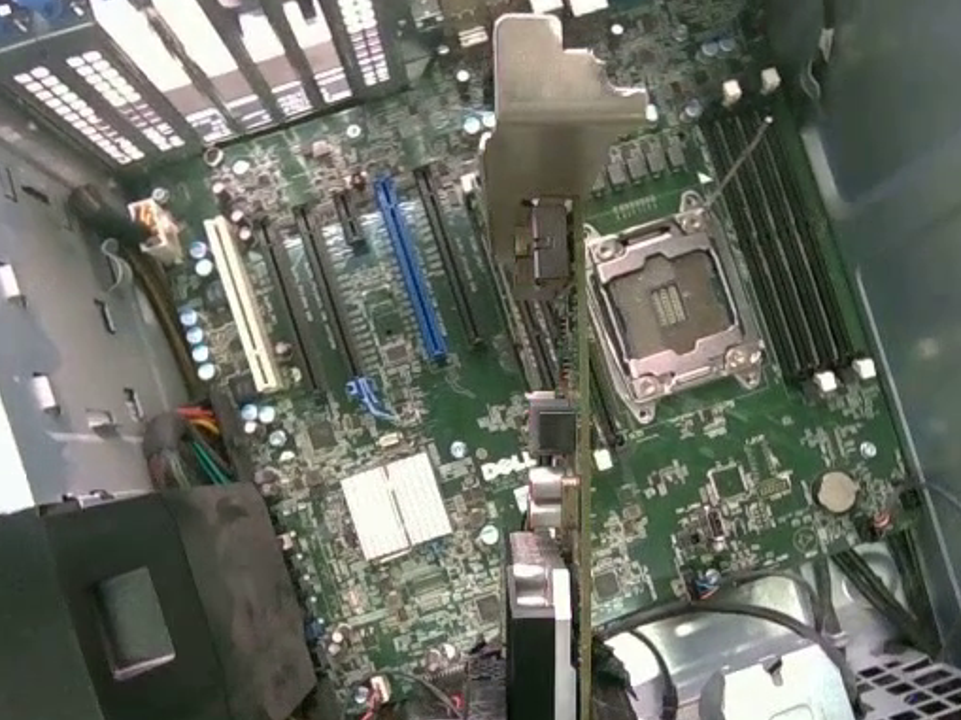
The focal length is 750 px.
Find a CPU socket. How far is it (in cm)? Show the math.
Pixel: (674, 325)
Endpoints: (640, 227), (695, 384)
Apparent size = √((695 - 640)² + (384 - 227)²) = 166 px
Physical size ≈ 8.2 cm
Depth = focal length × physical size / apparent size = 750 × 8.2 / 166 = 37.0 cm
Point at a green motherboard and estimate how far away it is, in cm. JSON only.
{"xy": [705, 486], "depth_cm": 37.0}
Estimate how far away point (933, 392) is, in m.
0.33
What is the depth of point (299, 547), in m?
0.36
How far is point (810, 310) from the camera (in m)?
0.37
